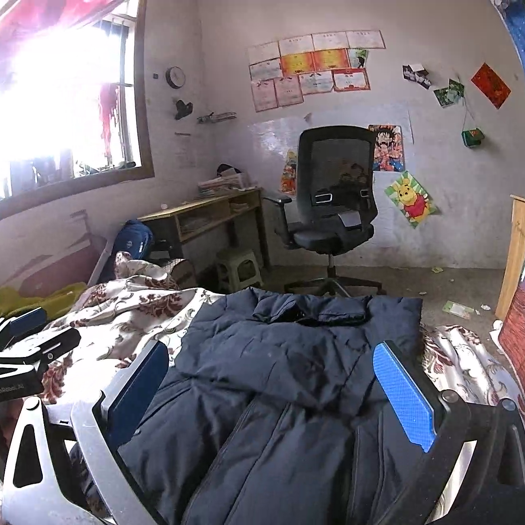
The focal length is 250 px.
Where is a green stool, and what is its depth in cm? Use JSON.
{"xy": [236, 265], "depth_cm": 176.9}
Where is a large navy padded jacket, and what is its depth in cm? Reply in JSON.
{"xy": [272, 421], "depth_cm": 32.2}
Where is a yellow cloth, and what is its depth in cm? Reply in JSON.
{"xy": [61, 298], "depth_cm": 75.9}
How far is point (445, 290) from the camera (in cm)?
143.2
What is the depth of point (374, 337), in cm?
41.8
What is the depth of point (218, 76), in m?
1.658
